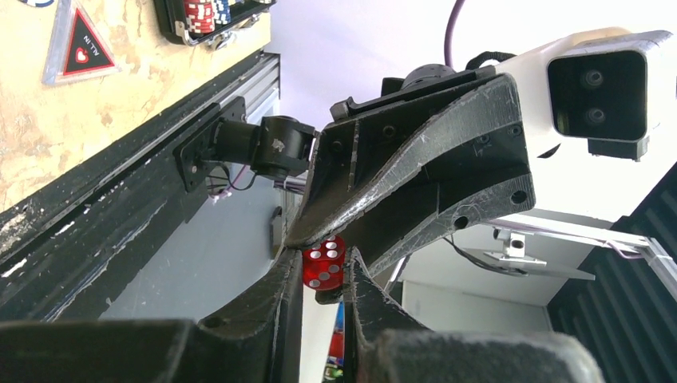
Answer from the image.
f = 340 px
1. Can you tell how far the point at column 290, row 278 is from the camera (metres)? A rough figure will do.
0.10 m
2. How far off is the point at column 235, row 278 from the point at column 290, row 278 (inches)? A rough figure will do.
27 in
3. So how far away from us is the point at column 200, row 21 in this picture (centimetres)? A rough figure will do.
36 cm
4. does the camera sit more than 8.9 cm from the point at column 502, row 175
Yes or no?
Yes
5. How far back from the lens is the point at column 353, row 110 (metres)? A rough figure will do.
0.19 m
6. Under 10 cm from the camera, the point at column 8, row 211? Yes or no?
No
